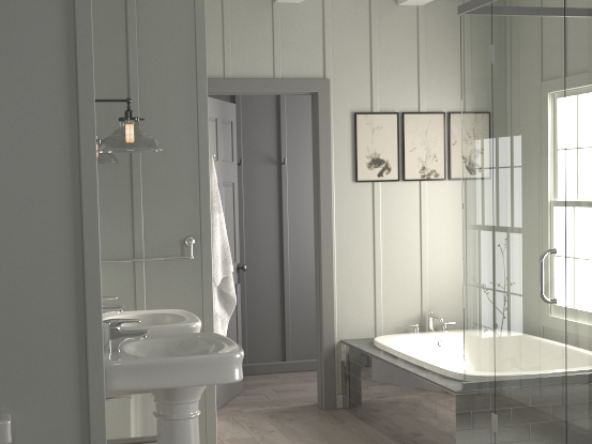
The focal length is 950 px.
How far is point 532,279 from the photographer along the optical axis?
13.5ft

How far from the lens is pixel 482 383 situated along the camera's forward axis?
15.0ft

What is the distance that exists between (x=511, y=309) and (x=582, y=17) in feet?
4.33

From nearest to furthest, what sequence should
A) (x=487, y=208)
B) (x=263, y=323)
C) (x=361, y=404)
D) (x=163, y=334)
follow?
(x=163, y=334), (x=487, y=208), (x=361, y=404), (x=263, y=323)

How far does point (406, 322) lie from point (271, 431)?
130 cm

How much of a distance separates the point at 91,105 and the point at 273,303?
463 cm

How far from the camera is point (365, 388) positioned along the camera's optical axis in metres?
5.94

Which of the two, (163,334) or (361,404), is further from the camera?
(361,404)

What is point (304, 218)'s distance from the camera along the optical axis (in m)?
7.62

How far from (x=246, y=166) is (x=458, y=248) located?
1856 mm

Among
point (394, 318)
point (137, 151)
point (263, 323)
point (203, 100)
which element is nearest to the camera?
point (137, 151)

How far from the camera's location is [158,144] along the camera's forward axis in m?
3.22

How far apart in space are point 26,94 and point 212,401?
2478 mm

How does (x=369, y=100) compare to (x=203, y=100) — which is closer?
(x=203, y=100)

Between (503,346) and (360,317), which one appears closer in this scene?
(503,346)

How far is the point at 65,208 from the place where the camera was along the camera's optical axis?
308 cm

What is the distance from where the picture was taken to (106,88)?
15.9ft

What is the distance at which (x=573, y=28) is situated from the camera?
12.4 ft

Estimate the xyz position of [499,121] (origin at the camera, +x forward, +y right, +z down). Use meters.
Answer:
(4.36, 0.92, -0.45)

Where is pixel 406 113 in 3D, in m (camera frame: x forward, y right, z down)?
(6.42, 0.74, -0.72)

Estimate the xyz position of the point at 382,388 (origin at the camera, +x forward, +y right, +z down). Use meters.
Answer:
(5.66, 0.51, 1.00)

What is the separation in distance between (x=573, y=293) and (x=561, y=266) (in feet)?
0.43

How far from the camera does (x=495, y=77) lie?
4383mm
